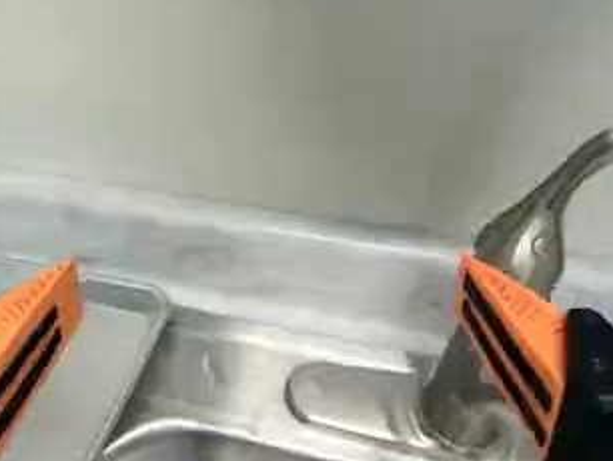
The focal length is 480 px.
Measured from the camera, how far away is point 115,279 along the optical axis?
1.498ft

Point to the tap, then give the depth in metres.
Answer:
[457,385], 0.346 metres

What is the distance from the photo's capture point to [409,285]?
0.435 metres

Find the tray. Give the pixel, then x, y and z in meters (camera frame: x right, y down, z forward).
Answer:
[61, 445], at (-0.184, 0.160, 0.368)

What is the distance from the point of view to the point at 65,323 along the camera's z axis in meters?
0.171

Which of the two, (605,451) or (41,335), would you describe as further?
(41,335)

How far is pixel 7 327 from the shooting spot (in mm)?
133

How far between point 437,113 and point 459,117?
0.016 meters

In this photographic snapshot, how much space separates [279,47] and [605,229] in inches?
11.42

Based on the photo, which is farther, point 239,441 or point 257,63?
point 239,441

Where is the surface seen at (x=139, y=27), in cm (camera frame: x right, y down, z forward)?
(-12.7, -15.3, 33.6)

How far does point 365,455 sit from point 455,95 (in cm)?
27.2

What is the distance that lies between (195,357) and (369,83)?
277 mm

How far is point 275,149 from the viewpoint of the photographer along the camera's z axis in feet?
1.290

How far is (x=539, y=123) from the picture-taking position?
34.4cm

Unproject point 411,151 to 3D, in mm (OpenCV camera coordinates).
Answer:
(81, -62, 375)

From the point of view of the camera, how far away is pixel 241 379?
42.3cm

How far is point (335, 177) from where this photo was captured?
1.323ft
